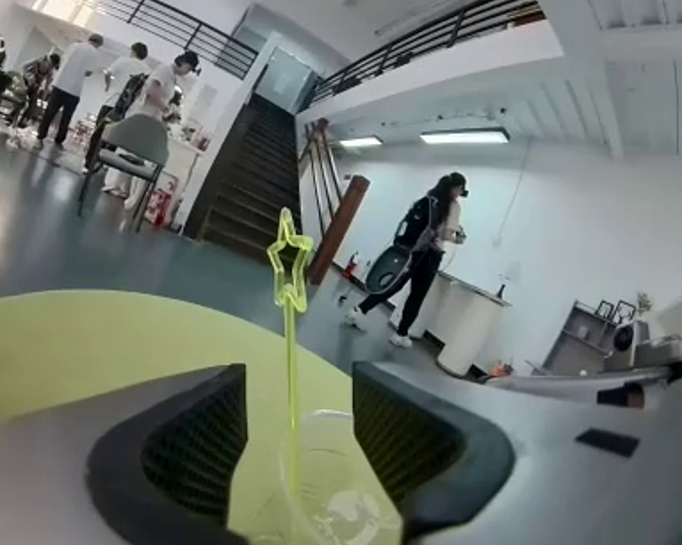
How far is point (x=262, y=228) from me, looking through this camera?
2.8 m.

Length of the straight line joining point (x=205, y=118) and point (x=381, y=52)?
3.6 m.

please estimate depth for point (x=205, y=118)
4.5 m.

What depth does the camera see point (x=200, y=6) at?
3.6 m.

Camera-to-point (x=511, y=175) range?
2.6 m.

How far away from the viewer does point (x=321, y=18) sit?
4.7 m.

Compute the norm of the vector from point (x=200, y=6) to point (x=152, y=239).
6.0 m.

